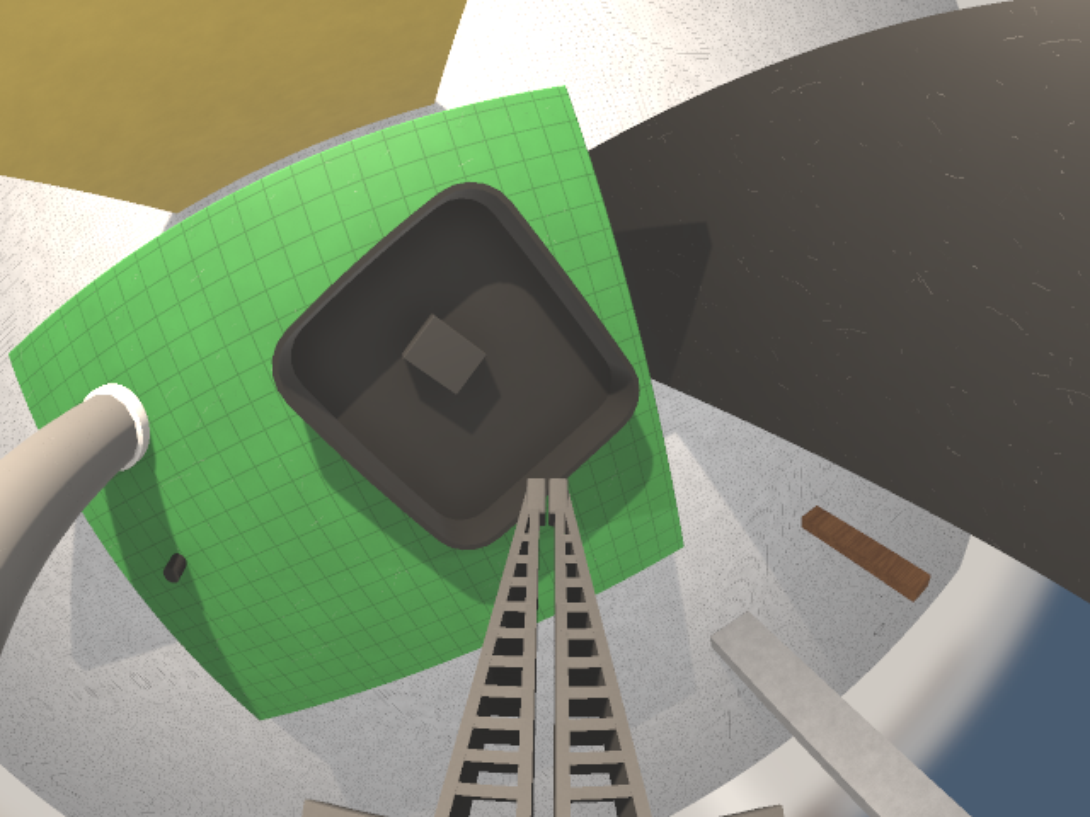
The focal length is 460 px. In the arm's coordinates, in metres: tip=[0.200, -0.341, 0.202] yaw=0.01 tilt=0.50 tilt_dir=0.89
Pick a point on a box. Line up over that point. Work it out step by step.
Box: pixel (443, 354)
Spot straight below the gripper: (447, 350)
Offset right in the picture: about -0.003 m
Offset up in the picture: about -0.004 m
Picture right, in the arm's axes = (cos(yaw), sin(yaw)) = (cos(0.01), sin(0.01)) = (1.000, 0.010)
Picture up, in the arm's axes = (-sin(yaw), cos(yaw)) = (-0.010, 1.000)
Move = offset right * picture right + offset up * picture up = -0.003 * (1.000, 0.010) + (-0.004) * (-0.010, 1.000) = (-0.003, -0.004) m
Goal = tip + move = (0.200, -0.341) + (-0.003, -0.004) = (0.197, -0.345) m
Distance to move = sqrt((-0.003)^2 + (-0.004)^2) = 0.005 m
Already lined up (within 0.02 m)? 0.005 < 0.02, so yes
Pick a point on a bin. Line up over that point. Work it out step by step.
Bin: pixel (508, 405)
Spot straight below the gripper: (447, 350)
Offset right in the picture: about 0.063 m
Offset up in the picture: about -0.066 m
Picture right, in the arm's axes = (cos(yaw), sin(yaw)) = (cos(0.01), sin(0.01)) = (1.000, 0.010)
Picture up, in the arm's axes = (-sin(yaw), cos(yaw)) = (-0.010, 1.000)
Move = offset right * picture right + offset up * picture up = 0.063 * (1.000, 0.010) + (-0.066) * (-0.010, 1.000) = (0.064, -0.065) m
Goal = tip + move = (0.200, -0.341) + (0.064, -0.065) = (0.264, -0.406) m
Distance to move = sqrt(0.064^2 + (-0.065)^2) = 0.091 m
Already lined up (within 0.02 m)? 0.091 >= 0.02, so no
